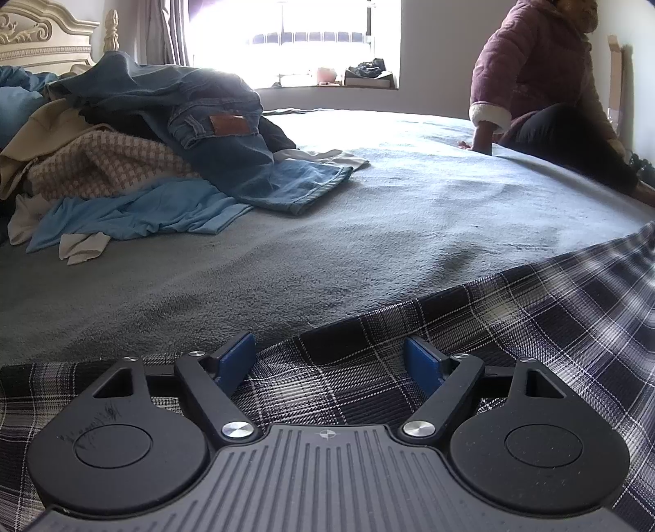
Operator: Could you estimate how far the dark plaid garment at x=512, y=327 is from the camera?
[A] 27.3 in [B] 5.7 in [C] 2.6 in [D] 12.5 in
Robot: B
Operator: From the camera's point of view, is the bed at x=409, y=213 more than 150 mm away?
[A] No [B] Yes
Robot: B
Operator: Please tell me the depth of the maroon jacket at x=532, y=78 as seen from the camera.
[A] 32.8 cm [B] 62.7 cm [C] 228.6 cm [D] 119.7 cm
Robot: B
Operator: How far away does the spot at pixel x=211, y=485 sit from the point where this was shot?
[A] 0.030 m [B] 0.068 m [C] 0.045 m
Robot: C
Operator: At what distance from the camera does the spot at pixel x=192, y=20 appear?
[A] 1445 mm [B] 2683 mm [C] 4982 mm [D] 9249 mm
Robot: A
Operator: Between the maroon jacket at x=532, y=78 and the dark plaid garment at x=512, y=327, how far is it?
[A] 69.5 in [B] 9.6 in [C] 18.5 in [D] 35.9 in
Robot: D
